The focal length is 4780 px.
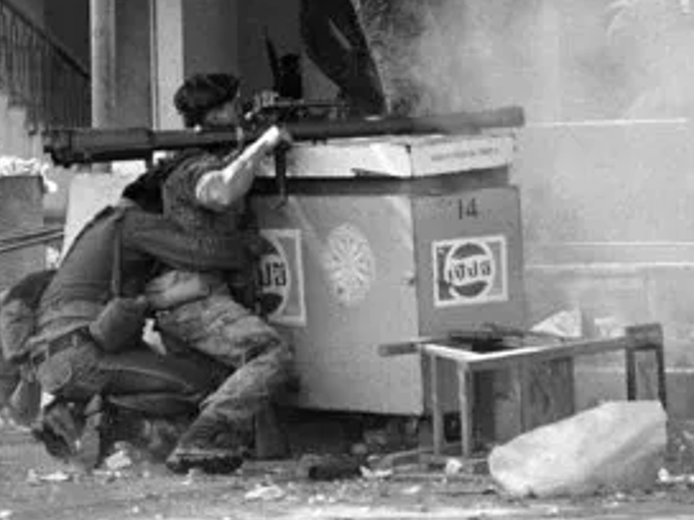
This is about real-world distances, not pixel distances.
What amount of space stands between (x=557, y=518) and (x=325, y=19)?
66.3 feet

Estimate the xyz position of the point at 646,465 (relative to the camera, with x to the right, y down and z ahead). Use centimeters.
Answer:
(97, 67, 1549)

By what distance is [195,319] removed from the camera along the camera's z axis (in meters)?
17.1

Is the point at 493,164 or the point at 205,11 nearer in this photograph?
the point at 493,164

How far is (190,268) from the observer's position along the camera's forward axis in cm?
1715

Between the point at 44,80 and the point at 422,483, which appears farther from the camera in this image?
the point at 44,80

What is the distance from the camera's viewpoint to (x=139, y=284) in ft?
56.9

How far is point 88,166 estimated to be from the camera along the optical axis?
19.2 m

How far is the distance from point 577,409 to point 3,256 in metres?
7.74

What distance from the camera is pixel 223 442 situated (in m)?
16.8

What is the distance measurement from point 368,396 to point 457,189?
34.9 inches

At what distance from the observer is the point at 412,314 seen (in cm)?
1719

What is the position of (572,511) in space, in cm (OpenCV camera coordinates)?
(70, 78, 1472)

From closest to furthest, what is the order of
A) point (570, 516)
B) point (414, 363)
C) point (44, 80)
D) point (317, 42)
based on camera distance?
point (570, 516) → point (414, 363) → point (317, 42) → point (44, 80)

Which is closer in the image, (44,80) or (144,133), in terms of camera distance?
(144,133)

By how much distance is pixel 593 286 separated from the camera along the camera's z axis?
67.9 feet

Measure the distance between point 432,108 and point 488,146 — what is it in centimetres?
273

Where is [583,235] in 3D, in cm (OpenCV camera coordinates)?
(110, -11, 2222)

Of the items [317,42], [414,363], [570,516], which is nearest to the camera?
[570,516]

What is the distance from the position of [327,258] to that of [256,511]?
8.38 feet

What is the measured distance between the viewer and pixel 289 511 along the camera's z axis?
1513 cm

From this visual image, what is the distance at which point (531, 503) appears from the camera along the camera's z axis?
1508 centimetres

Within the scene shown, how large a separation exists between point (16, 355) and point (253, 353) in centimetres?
111
